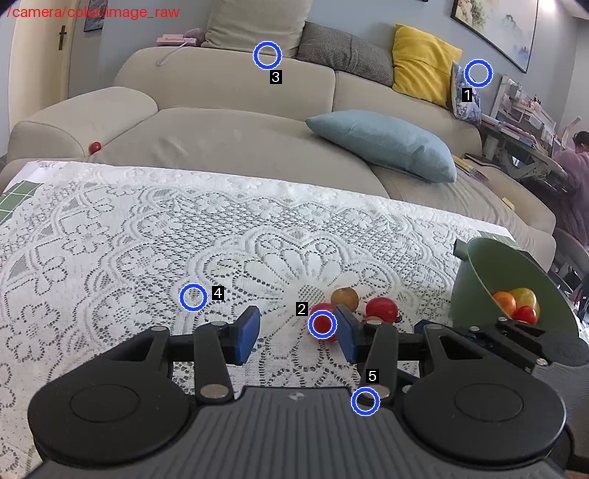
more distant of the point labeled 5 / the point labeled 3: The point labeled 3.
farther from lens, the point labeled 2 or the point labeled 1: The point labeled 1.
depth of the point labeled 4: 23.5 cm.
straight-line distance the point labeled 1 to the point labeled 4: 194.3 cm.
